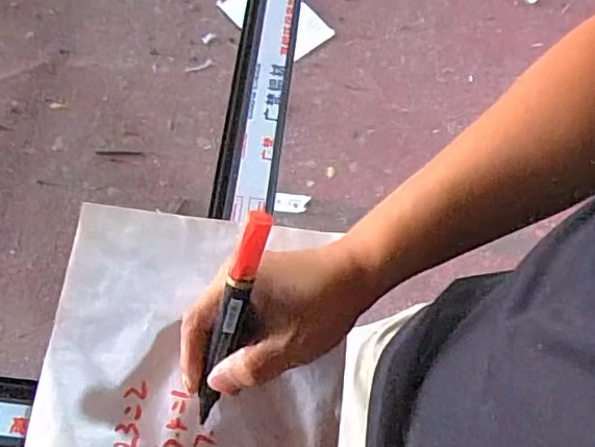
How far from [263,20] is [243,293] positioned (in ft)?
1.07

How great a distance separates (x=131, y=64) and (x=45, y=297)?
684mm

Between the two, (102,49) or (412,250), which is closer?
(412,250)

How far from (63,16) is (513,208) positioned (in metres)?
1.63

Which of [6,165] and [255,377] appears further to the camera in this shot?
[6,165]

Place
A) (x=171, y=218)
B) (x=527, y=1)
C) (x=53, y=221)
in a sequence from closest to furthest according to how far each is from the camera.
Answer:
(x=171, y=218)
(x=53, y=221)
(x=527, y=1)

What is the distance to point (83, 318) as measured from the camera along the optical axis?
0.43 m

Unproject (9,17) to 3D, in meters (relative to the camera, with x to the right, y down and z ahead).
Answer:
(-0.801, -0.575, 1.673)

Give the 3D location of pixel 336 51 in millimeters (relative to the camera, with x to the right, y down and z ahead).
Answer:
(111, -494, 1728)

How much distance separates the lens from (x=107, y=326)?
0.43m

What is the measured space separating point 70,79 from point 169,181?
407 mm

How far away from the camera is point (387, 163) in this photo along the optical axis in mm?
1584

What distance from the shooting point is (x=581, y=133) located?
371 mm

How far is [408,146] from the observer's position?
160.3 cm

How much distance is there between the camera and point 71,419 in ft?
1.31

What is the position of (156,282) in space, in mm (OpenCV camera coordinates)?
(-103, 44, 441)

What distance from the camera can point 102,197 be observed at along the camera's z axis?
1.49m

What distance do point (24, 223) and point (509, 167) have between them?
1321 mm

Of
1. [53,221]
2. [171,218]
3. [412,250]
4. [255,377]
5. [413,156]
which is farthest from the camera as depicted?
[413,156]

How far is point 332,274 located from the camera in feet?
1.24

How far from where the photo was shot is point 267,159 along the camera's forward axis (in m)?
0.50

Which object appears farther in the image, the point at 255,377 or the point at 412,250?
the point at 412,250

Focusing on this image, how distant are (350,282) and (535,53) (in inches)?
63.45
